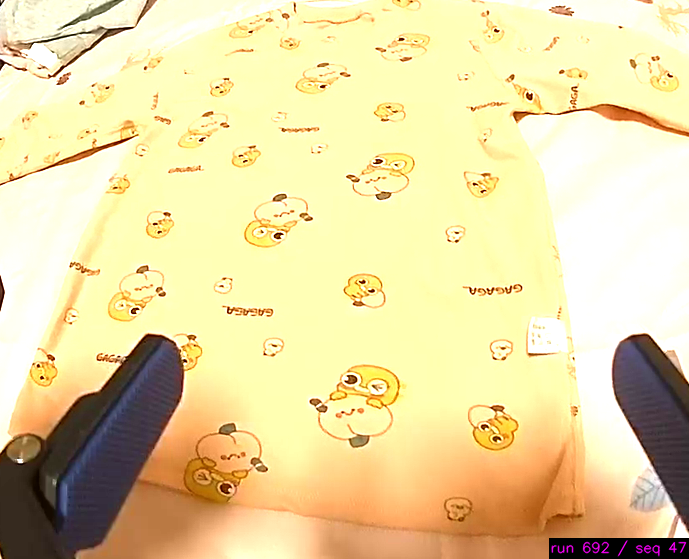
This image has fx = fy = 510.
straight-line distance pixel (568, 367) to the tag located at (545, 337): 2.2 centimeters
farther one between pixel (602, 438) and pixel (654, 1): pixel (654, 1)
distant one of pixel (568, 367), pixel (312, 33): pixel (312, 33)
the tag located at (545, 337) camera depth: 26.9 centimeters
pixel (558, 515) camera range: 22.0 centimeters
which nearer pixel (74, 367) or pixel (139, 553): pixel (139, 553)
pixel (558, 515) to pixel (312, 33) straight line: 46.7 centimeters
